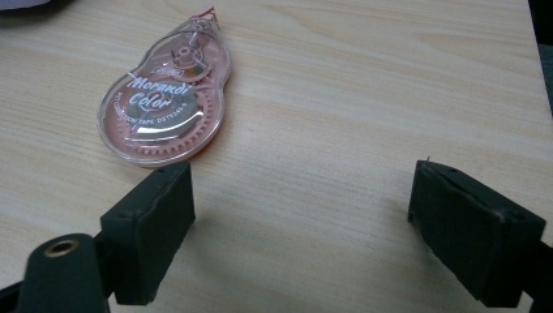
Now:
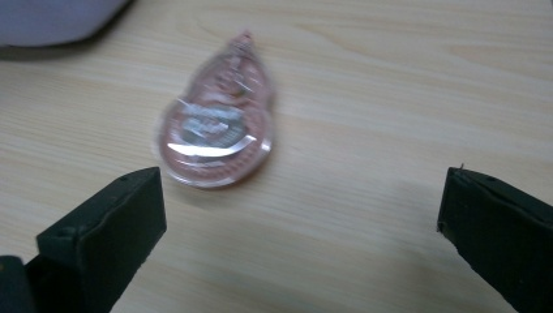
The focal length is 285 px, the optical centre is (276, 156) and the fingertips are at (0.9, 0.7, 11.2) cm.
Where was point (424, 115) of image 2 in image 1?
[387, 101]
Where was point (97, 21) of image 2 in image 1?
out of view
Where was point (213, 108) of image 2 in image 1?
[164, 84]
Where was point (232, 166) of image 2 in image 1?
[178, 145]
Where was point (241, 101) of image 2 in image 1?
[196, 78]
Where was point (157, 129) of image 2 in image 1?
[103, 104]
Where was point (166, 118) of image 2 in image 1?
[113, 92]
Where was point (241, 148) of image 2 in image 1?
[190, 126]
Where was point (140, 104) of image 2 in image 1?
[91, 79]
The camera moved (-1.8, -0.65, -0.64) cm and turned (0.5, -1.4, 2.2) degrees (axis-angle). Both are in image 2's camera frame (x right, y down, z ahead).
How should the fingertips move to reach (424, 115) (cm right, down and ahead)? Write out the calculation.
Same point in image 1: (387, 101)
Lens distortion: small
With the camera's turn undone = (387, 101) rotated by (-0.5, 1.4, -2.2) degrees = (393, 99)
Parallax in x = 393 - 424 = -31 px
Pixels from centre = 393 - 276 = 117 px
Depth = (focal length × move right - pixels from centre × move ahead) / parallax = (285 × (-1.8) - 117 × (-0.64)) / (-31) = (-513 - (-74.88)) / (-31) = -438.12 / (-31) = 14.1 cm
Right of the camera = (x - centre x) × depth / focal length = (424 - 276) × 14.1 / 285 = 7.3 cm
Down from the camera = (y - centre y) × depth / focal length = (115 - 156) × 14.1 / 285 = -2.0 cm
From the fingertips = (right, down, depth) - fingertips = (7.3, -2.0, 14.1) - (0.9, 0.7, 11.2) = (6.4, -2.7, 2.9) cm
Between the fingers? no
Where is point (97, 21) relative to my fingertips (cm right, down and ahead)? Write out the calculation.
Same point in image 1: out of view, so can't triangulate
Depth ≈ 17.3 cm
Right of the camera ≈ -11.0 cm
Down from the camera ≈ -8.3 cm
From the fingertips = (right, down, depth) - fingertips = (-11.0, -8.3, 17.3) - (0.9, 0.7, 11.2) = (-11.9, -9.0, 6.1) cm
Between the fingers? no
